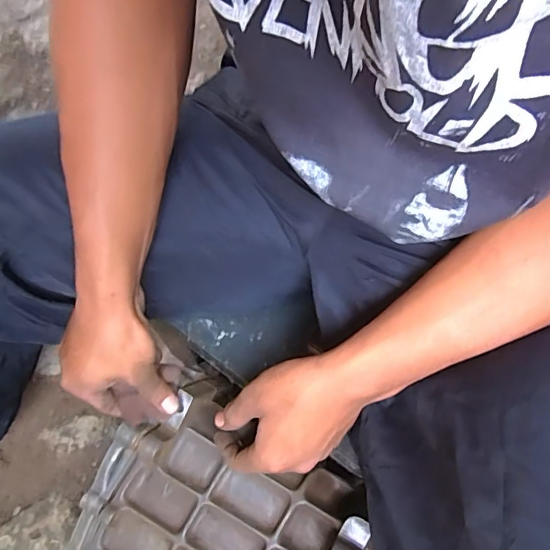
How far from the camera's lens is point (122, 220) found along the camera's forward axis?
38.7 cm

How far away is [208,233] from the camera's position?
44.4cm

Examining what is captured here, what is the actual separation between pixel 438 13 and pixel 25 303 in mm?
459

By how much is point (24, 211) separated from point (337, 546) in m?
0.38

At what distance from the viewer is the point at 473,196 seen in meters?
0.30

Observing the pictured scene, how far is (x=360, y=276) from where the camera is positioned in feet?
1.28

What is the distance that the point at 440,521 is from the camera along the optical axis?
26.5 cm

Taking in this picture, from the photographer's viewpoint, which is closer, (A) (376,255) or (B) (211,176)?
(A) (376,255)

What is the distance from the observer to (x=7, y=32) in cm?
116.5

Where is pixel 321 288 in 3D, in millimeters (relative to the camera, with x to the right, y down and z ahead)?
(41, 13, 419)

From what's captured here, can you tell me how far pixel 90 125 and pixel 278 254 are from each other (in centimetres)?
17.1

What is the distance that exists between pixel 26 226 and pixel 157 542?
11.76 inches

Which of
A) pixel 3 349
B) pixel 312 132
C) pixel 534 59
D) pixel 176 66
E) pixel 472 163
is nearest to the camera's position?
pixel 534 59

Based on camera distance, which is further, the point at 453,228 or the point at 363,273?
the point at 363,273

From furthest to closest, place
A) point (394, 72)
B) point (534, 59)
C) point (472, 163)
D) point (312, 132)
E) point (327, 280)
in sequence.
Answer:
point (327, 280) → point (312, 132) → point (472, 163) → point (394, 72) → point (534, 59)

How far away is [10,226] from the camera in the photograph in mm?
428

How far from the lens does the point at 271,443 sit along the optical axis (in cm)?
34.8

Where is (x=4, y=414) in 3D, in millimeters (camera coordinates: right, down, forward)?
(-327, 174, 622)

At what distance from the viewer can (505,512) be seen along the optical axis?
0.761 feet

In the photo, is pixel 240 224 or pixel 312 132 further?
pixel 240 224

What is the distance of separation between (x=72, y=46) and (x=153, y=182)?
3.76 inches

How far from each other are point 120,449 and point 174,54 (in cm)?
33.3

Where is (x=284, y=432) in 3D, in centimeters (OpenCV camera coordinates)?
(0.8, 11.3, 34.5)
